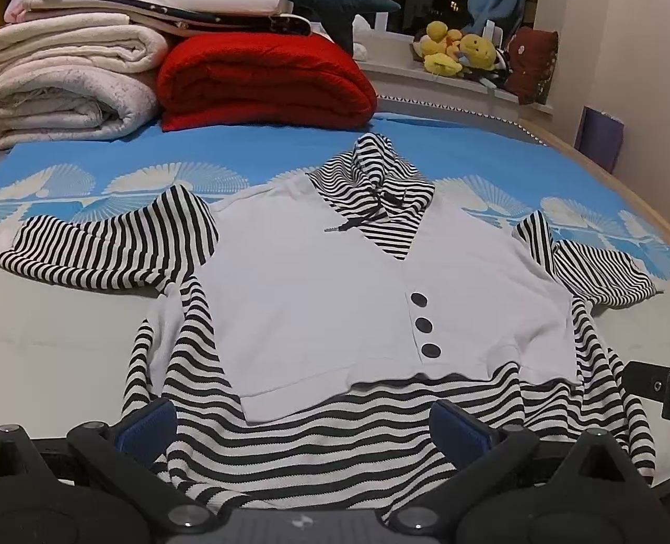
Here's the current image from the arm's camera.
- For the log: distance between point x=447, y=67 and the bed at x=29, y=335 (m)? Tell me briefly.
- The bed at x=29, y=335 lies at a distance from point x=447, y=67 of about 1.61 metres.
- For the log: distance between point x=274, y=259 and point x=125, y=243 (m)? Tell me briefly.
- Point x=125, y=243 lies at a distance from point x=274, y=259 of about 0.19 metres.
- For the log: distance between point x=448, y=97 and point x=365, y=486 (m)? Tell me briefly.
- Point x=365, y=486 lies at a distance from point x=448, y=97 of about 1.57 metres.
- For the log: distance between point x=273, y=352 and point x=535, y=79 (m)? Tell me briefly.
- Point x=535, y=79 lies at a distance from point x=273, y=352 of about 1.69 metres.
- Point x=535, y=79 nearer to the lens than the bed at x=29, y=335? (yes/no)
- No
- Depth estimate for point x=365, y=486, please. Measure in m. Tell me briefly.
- Measured from the camera, point x=365, y=486 is 0.25 metres away.
